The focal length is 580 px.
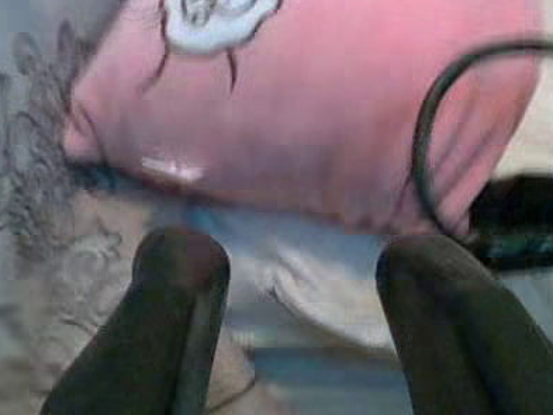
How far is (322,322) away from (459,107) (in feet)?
0.448

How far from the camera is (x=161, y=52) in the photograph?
0.289 meters

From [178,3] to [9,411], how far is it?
20.5 cm

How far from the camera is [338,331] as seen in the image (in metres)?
0.323

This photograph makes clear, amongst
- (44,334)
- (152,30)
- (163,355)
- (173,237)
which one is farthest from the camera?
(152,30)

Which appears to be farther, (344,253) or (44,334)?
(344,253)

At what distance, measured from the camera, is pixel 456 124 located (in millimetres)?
260

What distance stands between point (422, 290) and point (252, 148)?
21.0cm

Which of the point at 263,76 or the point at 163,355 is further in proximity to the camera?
the point at 263,76

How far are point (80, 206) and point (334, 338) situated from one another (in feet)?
0.517

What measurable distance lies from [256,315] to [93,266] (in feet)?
0.308

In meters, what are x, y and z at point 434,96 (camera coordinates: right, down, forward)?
(0.069, -0.049, 0.256)

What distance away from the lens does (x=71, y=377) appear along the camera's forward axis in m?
0.063

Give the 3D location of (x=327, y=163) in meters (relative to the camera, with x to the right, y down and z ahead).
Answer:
(0.025, -0.021, 0.286)

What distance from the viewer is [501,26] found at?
263mm

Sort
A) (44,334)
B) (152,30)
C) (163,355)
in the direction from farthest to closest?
(152,30) → (44,334) → (163,355)

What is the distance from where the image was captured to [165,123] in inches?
11.54

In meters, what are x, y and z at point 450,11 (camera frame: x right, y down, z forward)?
(0.079, -0.088, 0.263)

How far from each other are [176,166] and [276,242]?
6.9 centimetres

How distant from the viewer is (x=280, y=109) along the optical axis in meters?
0.277

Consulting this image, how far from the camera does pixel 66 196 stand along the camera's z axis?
0.288 m

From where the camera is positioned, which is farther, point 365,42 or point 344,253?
point 344,253

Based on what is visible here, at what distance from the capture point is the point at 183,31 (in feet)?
0.946
